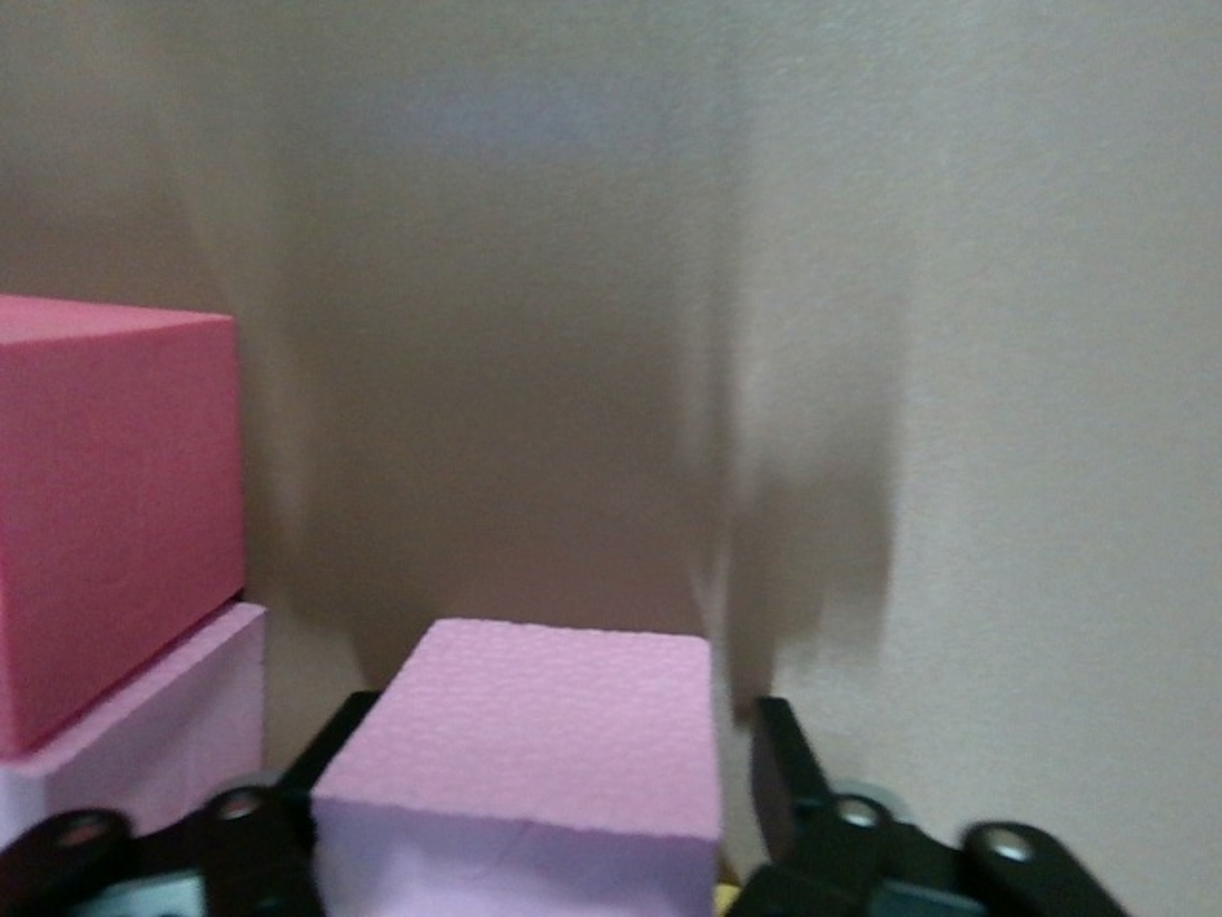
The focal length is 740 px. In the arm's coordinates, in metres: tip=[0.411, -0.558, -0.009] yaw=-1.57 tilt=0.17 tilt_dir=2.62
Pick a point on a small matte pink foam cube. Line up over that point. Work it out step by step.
Small matte pink foam cube: at (527, 772)
Going straight down, the gripper lands at: (570, 746)
Error right in the picture ≈ 0.002 m
Error up in the picture ≈ 0.028 m (measured in the arm's xy plane; from this camera angle, the point appears below the landing spot)
Picture right, in the arm's axes = (cos(yaw), sin(yaw)) = (cos(-1.57), sin(-1.57)) = (0.001, -1.000)
Picture up, in the arm's axes = (-sin(yaw), cos(yaw)) = (1.000, 0.001)
Move = error right × picture right + error up × picture up = 0.002 × (0.001, -1.000) + 0.028 × (1.000, 0.001) = (0.028, -0.002) m
Target = tip + move = (0.411, -0.558) + (0.028, -0.002) = (0.439, -0.560) m
Distance to move = √(0.028² + (-0.002)²) = 0.028 m
Lined up before the move (within 0.02 m)? 0.028 ≥ 0.02, so no
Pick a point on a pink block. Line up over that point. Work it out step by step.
Pink block: at (121, 457)
Going straight down, the gripper lands at: (570, 746)
Error right in the picture ≈ -0.064 m
Error up in the picture ≈ 0.074 m
Picture right, in the arm's axes = (cos(yaw), sin(yaw)) = (cos(-1.57), sin(-1.57)) = (0.001, -1.000)
Picture up, in the arm's axes = (-sin(yaw), cos(yaw)) = (1.000, 0.001)
Move = error right × picture right + error up × picture up = -0.064 × (0.001, -1.000) + 0.074 × (1.000, 0.001) = (0.074, 0.064) m
Target = tip + move = (0.411, -0.558) + (0.074, 0.064) = (0.485, -0.494) m
Distance to move = √(0.074² + 0.064²) = 0.098 m
Lined up before the move (within 0.02 m)? 0.098 ≥ 0.02, so no
